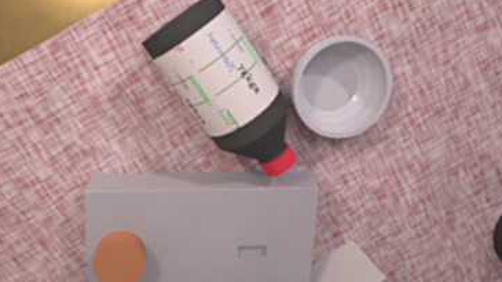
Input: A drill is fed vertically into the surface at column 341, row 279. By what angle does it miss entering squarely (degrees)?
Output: around 90 deg
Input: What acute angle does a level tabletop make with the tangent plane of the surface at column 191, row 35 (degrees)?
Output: around 1 deg
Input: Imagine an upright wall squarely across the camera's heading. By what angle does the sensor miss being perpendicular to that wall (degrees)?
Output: around 22 deg
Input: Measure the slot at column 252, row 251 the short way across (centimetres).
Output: around 1.1 cm
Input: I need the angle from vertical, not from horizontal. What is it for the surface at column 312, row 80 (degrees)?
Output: around 90 deg
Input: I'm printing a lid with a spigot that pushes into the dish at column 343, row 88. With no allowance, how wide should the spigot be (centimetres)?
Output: around 7.9 cm
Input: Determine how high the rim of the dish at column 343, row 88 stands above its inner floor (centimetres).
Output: around 2.7 cm
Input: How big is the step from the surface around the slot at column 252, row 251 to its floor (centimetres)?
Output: around 0.4 cm
